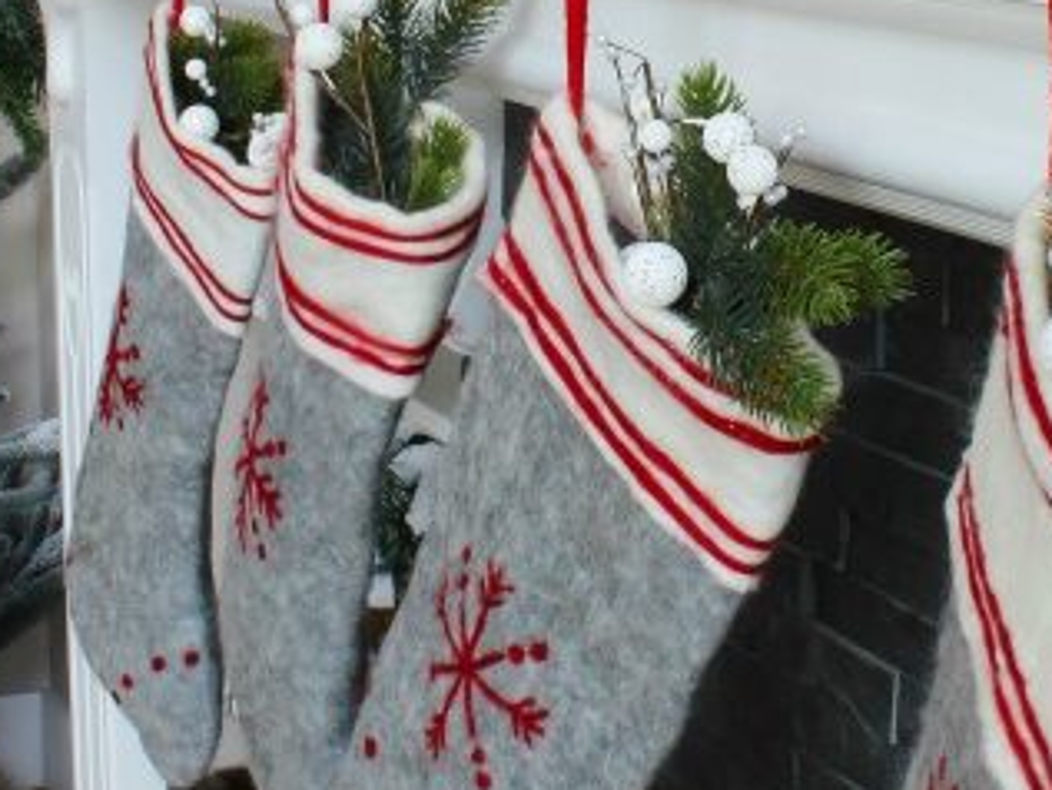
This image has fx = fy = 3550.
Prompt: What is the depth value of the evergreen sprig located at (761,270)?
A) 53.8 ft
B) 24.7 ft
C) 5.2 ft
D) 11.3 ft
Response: C) 5.2 ft

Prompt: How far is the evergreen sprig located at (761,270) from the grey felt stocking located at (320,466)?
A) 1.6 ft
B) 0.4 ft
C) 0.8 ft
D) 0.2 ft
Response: A) 1.6 ft

